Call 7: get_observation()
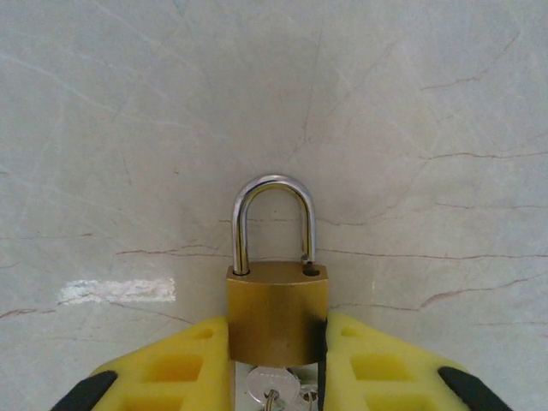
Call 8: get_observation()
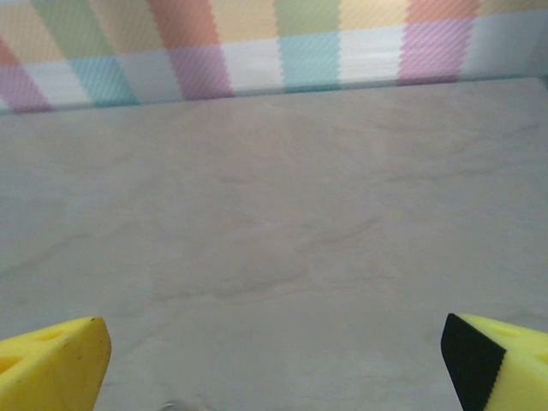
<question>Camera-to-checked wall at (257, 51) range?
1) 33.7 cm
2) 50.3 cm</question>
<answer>2</answer>
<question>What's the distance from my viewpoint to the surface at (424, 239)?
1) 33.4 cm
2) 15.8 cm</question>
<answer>1</answer>
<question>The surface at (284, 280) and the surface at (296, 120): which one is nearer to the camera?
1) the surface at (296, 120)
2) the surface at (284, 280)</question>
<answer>2</answer>
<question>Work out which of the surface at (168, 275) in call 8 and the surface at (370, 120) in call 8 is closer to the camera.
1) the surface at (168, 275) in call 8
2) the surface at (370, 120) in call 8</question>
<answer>1</answer>
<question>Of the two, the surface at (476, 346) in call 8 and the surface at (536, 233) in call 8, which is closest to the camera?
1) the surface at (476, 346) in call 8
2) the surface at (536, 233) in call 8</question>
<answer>1</answer>
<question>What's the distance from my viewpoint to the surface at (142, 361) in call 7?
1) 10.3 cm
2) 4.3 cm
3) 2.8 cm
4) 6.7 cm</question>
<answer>4</answer>
